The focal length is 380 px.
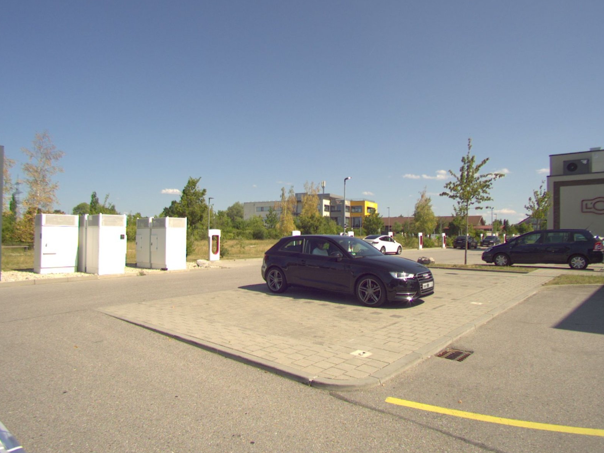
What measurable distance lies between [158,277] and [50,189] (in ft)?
68.2

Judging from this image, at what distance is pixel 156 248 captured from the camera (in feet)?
54.3

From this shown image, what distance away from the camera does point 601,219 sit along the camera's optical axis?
1369 inches

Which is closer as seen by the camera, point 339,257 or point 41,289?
point 339,257

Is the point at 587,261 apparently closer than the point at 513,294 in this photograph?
No

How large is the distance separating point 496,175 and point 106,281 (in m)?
15.9

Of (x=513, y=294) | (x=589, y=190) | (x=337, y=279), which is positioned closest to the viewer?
(x=337, y=279)

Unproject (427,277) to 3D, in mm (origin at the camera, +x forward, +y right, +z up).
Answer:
(7789, 2513, -1000)

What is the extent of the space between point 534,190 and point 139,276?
2670cm

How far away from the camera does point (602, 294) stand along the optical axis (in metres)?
9.41

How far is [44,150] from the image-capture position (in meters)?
28.6

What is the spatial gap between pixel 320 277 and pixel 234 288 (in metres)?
2.92

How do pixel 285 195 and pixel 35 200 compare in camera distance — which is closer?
pixel 35 200

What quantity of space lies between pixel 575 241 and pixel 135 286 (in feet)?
54.2

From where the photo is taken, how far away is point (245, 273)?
15120 mm

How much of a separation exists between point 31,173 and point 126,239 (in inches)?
828

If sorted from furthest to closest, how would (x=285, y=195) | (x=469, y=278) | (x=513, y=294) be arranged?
(x=285, y=195) > (x=469, y=278) > (x=513, y=294)

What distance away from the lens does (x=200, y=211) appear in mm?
29865

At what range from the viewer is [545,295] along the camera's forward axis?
9233 mm

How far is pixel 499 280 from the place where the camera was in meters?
12.3

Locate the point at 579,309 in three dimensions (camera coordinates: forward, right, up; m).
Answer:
(7.52, 5.29, -1.54)

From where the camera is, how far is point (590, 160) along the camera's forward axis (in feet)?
125

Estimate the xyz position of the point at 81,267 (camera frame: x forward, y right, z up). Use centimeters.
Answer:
(1504, -895, -163)
